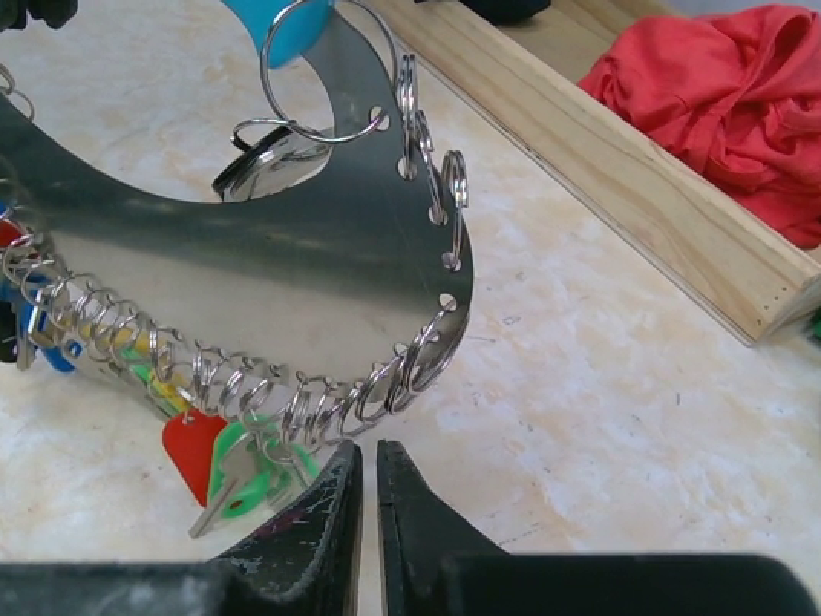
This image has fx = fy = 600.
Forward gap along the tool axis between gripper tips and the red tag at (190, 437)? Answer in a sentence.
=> In the gripper's forward direction, the gap from the tips to the red tag at (190, 437) measures 2.7 cm.
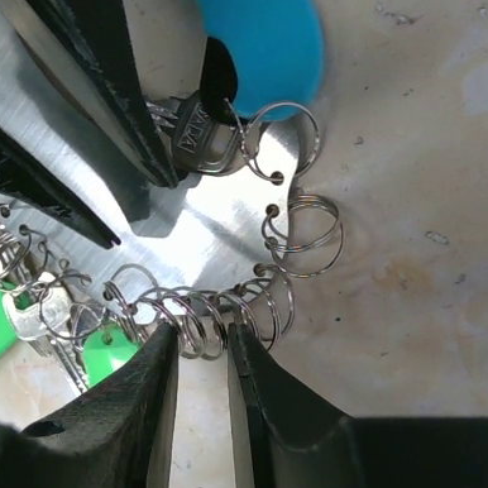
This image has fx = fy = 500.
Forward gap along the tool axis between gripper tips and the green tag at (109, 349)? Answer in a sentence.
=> In the gripper's forward direction, the gap from the tips to the green tag at (109, 349) measures 0.8 cm.
